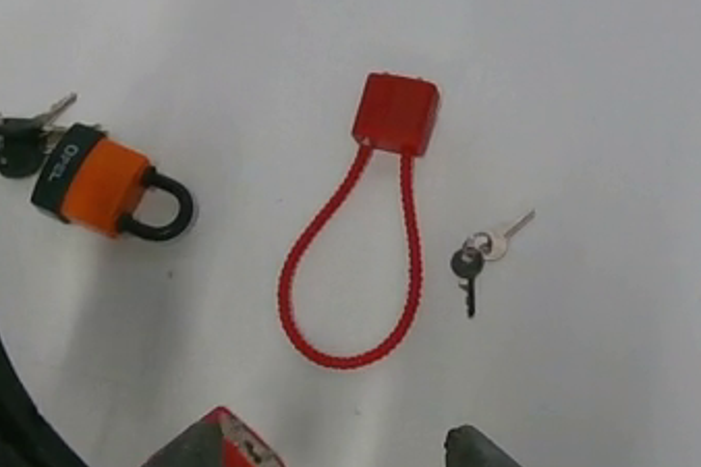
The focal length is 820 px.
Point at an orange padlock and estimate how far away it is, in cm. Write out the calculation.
Location: (92, 185)
Endpoints: (49, 157), (183, 232)
Span in pixels = sqrt((183 - 49)^2 + (232 - 157)^2) = 154 px
Real span ≈ 7.2 cm
Depth = focal length * real span / span in pixels = 820 * 7.2 / 154 = 38.3 cm
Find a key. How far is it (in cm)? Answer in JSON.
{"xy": [465, 264], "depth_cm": 36.3}
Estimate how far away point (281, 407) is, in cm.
35.9
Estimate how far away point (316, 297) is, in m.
0.37
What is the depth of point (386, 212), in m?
0.38
